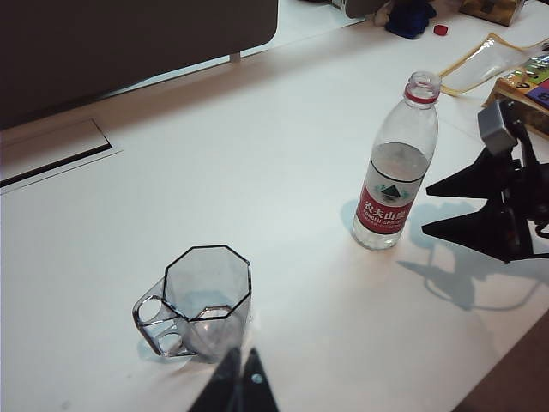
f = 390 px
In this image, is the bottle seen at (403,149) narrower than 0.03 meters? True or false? false
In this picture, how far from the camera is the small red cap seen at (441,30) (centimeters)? 96.9 centimeters
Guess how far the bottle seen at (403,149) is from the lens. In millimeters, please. 395 millimeters
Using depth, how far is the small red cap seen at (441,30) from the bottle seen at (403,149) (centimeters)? 74.0 centimeters
